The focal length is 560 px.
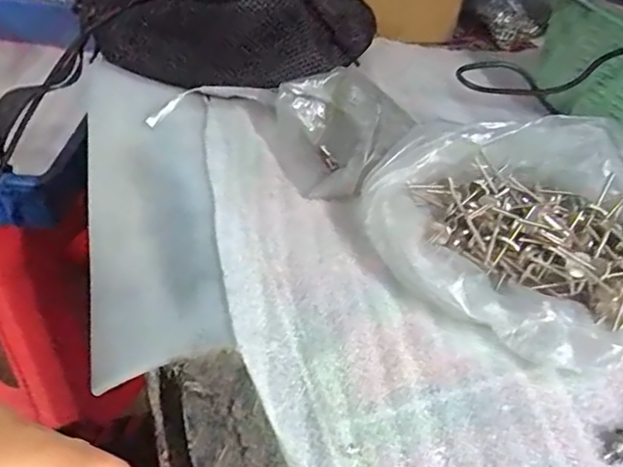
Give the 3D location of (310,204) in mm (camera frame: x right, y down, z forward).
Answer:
(-1, -20, 383)

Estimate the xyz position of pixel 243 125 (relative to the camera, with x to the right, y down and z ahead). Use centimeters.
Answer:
(-5.5, -8.7, 44.8)

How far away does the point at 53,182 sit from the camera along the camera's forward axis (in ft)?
1.733

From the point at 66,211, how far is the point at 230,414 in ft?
1.218

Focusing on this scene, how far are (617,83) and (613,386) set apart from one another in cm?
24.7

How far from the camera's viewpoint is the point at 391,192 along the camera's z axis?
34.9cm

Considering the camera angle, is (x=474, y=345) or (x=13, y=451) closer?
(x=13, y=451)

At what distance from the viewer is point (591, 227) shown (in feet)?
1.091

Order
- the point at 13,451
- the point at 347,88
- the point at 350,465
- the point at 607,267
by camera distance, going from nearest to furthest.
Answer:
1. the point at 13,451
2. the point at 350,465
3. the point at 607,267
4. the point at 347,88

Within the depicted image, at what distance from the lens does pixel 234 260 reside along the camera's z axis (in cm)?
33.4

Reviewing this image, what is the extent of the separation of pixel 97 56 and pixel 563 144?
41.6cm

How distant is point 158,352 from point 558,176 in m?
0.274

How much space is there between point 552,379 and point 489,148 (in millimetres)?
161

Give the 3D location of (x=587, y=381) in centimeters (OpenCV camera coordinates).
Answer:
(14.4, 7.7, 28.5)

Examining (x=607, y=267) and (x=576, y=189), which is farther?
(x=576, y=189)

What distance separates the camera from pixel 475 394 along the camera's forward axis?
277 millimetres

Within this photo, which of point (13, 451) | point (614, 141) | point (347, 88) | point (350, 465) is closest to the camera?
point (13, 451)

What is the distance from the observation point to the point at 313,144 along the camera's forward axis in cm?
42.9

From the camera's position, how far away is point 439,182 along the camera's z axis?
390 millimetres

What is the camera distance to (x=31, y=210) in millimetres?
550

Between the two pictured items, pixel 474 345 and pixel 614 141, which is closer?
pixel 474 345

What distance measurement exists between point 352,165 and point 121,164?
0.166 metres

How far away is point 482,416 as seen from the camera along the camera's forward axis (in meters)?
0.268
